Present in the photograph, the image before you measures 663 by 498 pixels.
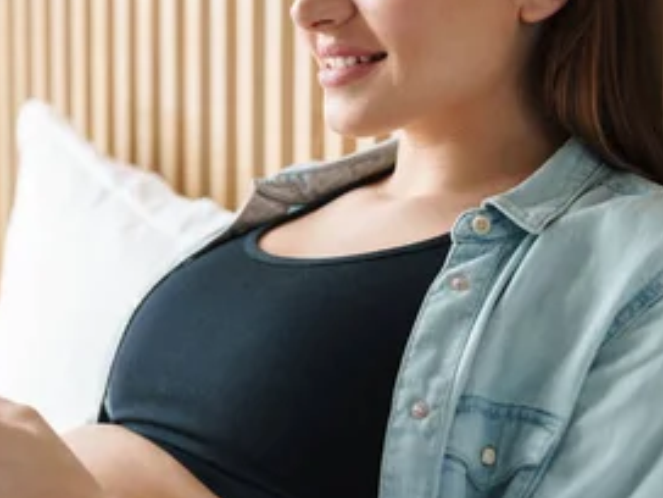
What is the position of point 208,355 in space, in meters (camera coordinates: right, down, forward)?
(-0.09, 0.08, 1.24)

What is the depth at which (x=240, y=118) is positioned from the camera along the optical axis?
5.89 feet

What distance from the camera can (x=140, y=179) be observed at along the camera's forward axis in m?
1.80

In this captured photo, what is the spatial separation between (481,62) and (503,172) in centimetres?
10

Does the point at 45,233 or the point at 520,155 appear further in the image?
the point at 45,233

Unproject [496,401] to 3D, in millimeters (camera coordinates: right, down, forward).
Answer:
(114, 105, 1127)

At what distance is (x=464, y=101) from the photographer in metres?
1.27

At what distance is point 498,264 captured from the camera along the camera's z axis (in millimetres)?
1186

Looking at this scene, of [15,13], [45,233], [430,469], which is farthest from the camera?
[15,13]

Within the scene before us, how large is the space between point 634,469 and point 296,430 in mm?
245

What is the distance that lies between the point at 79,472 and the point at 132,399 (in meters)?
0.28

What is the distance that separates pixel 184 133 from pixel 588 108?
747 mm

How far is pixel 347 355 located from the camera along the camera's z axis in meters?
1.18

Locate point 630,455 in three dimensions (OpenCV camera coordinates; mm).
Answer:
(195, 134, 1069)

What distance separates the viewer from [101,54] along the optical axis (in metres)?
2.02

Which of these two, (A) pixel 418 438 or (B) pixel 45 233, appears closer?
(A) pixel 418 438

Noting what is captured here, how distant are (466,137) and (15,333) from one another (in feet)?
2.31

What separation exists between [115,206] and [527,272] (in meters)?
0.73

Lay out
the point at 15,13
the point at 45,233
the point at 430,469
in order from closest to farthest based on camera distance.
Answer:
the point at 430,469
the point at 45,233
the point at 15,13

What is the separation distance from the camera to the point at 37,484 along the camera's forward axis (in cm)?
99

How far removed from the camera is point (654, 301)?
1117mm

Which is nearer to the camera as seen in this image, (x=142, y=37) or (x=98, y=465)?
(x=98, y=465)

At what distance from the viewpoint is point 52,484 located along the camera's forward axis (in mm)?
995
